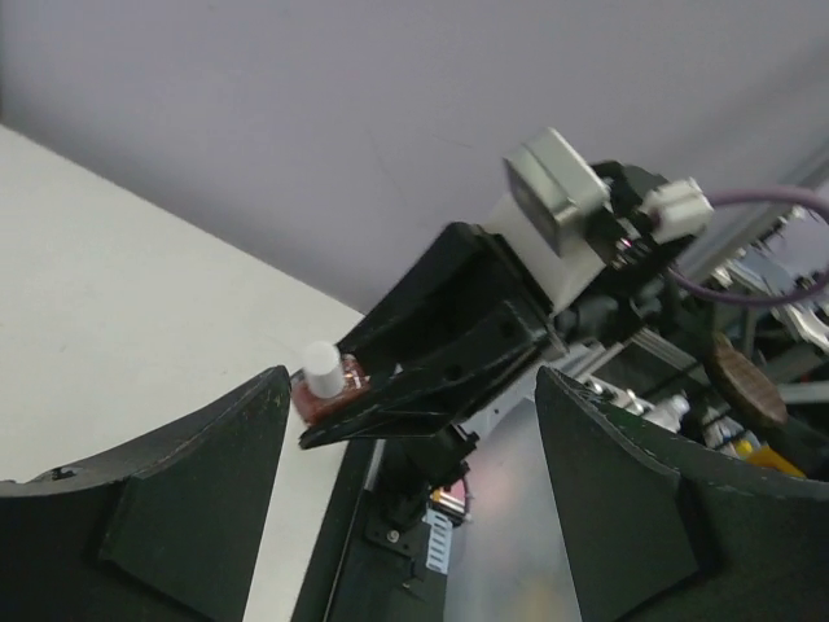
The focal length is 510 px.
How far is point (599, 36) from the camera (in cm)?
58.0
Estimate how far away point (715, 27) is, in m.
0.558
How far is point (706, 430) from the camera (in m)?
2.334
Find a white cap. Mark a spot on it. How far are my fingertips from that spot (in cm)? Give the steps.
Where the fingertips would meet: at (412, 377), depth ~ 14.9 cm
White cap: at (324, 372), depth ~ 21.3 cm
Forward = object depth - fingertip depth = 21.3 - 14.9 = 6.4 cm
Right of the fingertips ~ -3.7 cm
Down from the fingertips ~ 0.5 cm
Distance = sqrt(forward**2 + right**2 + down**2) = sqrt(6.4**2 + (-3.7)**2 + 0.5**2) = 7.4 cm
